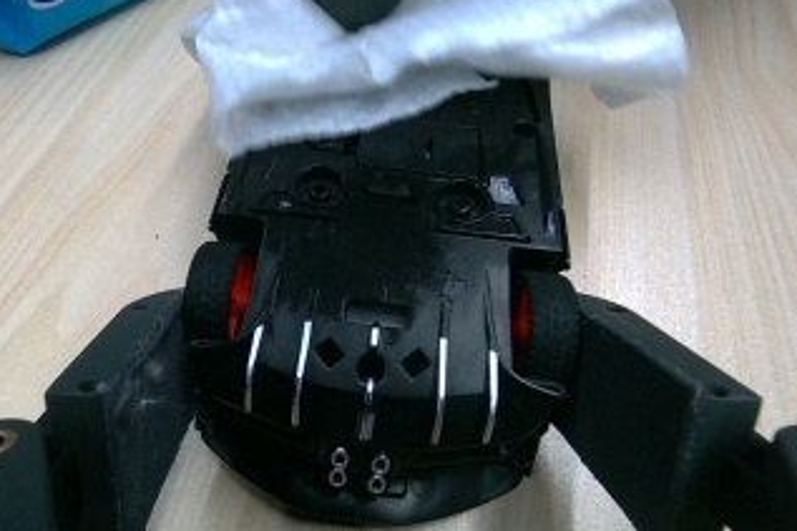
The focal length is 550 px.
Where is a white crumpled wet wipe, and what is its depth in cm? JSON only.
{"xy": [443, 51], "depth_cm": 10.1}
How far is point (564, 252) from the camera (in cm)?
8.7
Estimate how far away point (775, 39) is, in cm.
17.6
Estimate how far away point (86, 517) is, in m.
0.065
